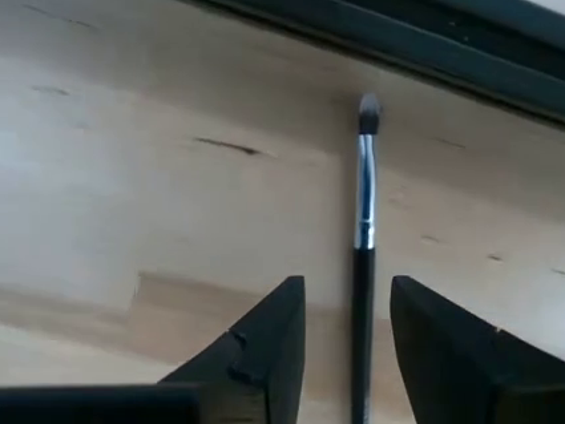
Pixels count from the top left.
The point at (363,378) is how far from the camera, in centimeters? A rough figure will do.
Somewhere near 12 cm.
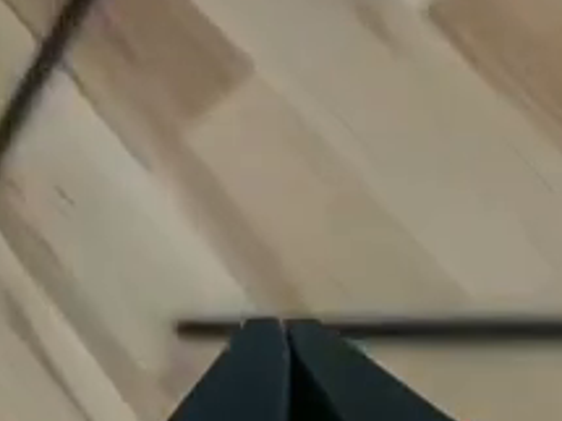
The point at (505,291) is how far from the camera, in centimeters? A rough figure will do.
Somewhere near 22 cm.
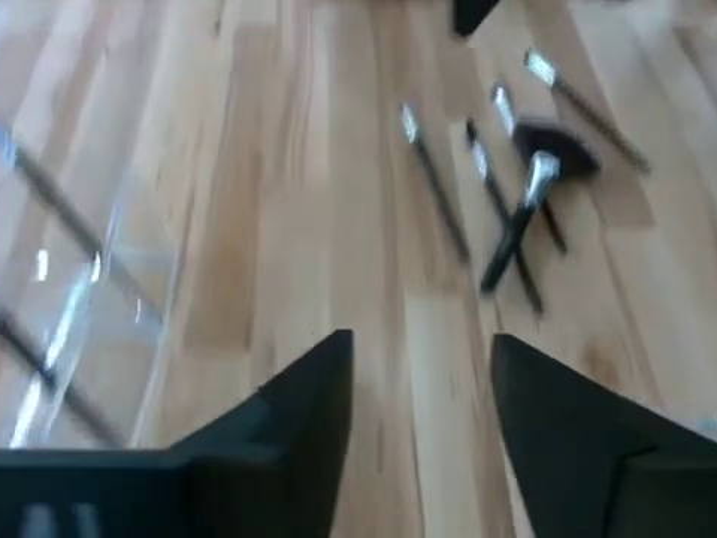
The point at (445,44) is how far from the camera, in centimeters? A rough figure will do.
Somewhere near 41 cm.
